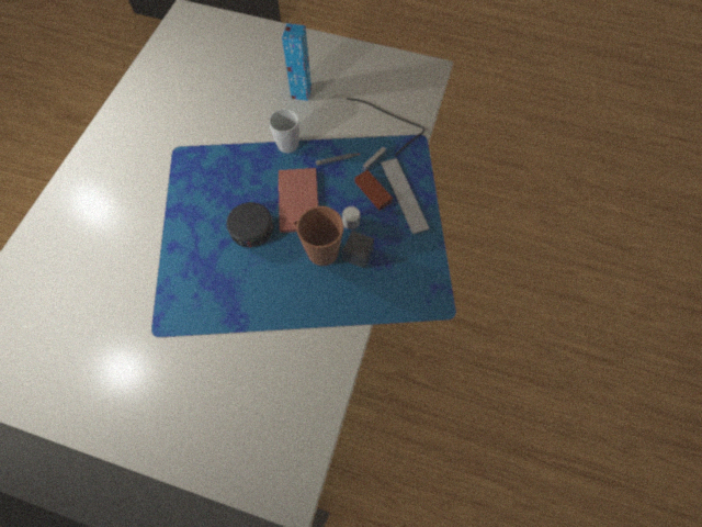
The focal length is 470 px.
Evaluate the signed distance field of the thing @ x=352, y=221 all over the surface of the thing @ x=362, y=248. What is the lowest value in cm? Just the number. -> 2.6
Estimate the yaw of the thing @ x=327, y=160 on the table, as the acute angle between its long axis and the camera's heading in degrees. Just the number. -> 74
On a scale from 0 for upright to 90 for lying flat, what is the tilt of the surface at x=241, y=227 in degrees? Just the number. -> 90
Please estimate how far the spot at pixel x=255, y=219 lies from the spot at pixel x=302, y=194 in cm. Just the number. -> 11.1
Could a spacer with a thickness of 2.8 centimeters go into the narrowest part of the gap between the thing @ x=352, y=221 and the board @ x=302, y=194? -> yes
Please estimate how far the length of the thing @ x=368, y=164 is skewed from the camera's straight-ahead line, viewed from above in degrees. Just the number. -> 41
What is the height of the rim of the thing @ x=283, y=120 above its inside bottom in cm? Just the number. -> 7.0
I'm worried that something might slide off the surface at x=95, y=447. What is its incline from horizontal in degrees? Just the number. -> 0
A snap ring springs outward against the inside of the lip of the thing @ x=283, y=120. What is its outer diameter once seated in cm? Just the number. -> 5.5
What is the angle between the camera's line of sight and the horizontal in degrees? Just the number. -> 65
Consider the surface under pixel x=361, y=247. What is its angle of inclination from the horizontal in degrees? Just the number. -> 1
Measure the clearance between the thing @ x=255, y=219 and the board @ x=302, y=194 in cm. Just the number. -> 1.2
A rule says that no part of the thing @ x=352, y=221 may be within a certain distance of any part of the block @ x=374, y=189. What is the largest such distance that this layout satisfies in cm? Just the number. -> 4.5
